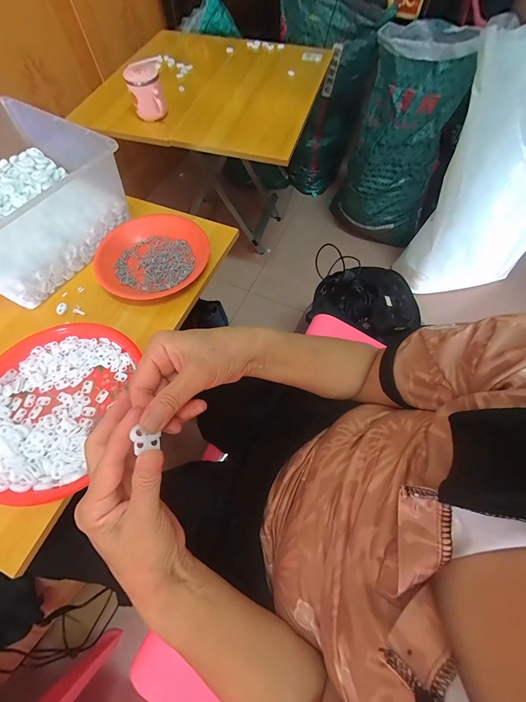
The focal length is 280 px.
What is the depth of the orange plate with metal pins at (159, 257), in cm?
51.2
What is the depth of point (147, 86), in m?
0.657
